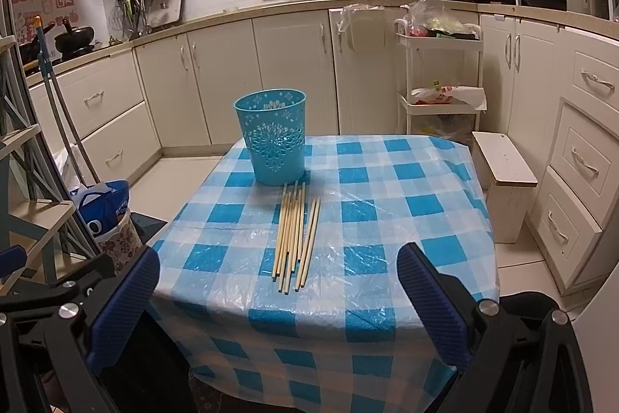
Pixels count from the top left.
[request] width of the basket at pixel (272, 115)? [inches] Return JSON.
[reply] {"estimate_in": 4.4}
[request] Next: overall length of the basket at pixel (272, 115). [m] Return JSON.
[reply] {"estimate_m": 0.196}
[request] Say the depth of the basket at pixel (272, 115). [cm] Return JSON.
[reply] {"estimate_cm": 48.1}
